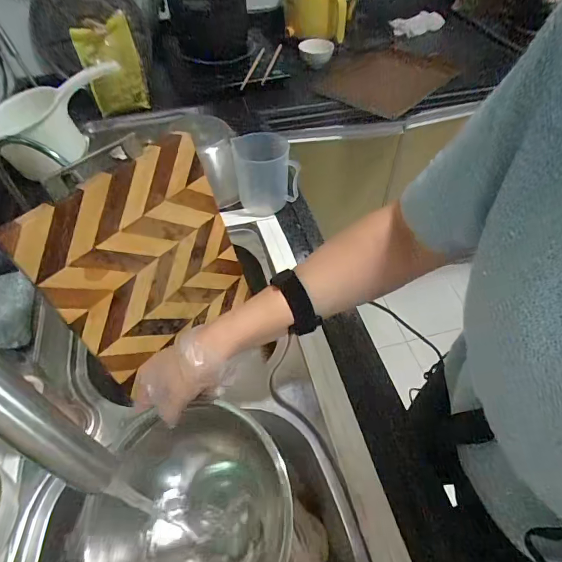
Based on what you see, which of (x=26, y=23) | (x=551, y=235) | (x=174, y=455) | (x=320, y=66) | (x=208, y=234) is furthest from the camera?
(x=320, y=66)

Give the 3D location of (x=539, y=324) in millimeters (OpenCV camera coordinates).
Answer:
(145, 24, 217)

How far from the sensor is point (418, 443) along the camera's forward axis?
1.720ft

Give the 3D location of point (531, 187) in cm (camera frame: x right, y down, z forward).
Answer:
(14.2, -5.3, 21.8)

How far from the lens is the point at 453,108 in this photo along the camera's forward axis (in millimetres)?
997

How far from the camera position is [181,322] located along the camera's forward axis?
0.590 metres

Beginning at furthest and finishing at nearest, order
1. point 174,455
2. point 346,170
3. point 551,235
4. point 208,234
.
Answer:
point 346,170, point 208,234, point 174,455, point 551,235

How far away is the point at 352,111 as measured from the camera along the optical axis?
3.080ft

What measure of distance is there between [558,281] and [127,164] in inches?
17.52

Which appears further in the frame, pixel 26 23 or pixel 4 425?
pixel 26 23

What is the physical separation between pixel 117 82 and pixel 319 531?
36.09 inches

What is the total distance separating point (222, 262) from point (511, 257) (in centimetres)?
45.3

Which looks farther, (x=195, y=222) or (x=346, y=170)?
(x=346, y=170)

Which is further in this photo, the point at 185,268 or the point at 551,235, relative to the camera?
the point at 185,268

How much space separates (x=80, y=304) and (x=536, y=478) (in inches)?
18.67

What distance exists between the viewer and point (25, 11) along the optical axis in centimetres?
76.8

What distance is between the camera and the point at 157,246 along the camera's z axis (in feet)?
1.698

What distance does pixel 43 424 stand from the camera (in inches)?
7.26

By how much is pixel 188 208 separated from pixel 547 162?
0.425m

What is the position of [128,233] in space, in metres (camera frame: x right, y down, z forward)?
(-0.191, -0.059, 0.483)

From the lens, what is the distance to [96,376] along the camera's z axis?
1.987 feet

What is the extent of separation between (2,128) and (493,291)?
2.485ft

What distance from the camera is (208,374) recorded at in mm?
373
